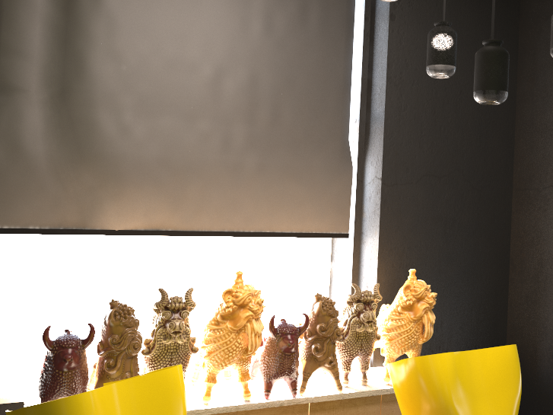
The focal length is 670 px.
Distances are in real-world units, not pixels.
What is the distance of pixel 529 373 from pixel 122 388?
9.97 feet

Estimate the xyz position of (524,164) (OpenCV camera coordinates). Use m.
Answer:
(1.71, -0.30, 4.58)

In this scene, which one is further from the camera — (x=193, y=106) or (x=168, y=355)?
(x=193, y=106)

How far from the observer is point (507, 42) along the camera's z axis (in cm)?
460

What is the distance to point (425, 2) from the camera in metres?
4.28

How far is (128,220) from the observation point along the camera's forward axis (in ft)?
12.3

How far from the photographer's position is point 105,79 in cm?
363

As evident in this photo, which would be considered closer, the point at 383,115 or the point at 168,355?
the point at 168,355

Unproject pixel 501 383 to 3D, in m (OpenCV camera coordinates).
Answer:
(1.08, 0.84, 3.26)

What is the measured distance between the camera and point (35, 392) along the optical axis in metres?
3.41

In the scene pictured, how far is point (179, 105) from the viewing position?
12.6ft

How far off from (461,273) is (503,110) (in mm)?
1173

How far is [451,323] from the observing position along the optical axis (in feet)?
14.7

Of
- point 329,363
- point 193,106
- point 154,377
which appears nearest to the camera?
point 154,377

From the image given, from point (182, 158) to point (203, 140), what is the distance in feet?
0.56

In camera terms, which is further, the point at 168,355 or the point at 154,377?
the point at 168,355

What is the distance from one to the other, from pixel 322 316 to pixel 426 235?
117 centimetres

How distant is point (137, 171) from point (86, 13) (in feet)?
2.92

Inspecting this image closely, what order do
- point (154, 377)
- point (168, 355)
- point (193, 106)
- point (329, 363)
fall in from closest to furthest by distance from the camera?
point (154, 377) < point (168, 355) < point (329, 363) < point (193, 106)

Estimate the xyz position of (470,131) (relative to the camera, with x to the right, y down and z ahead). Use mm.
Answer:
(1311, -514, 4487)

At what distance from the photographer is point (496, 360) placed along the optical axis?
328 centimetres

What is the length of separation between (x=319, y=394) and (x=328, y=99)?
180cm

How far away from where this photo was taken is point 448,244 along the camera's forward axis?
4.45m
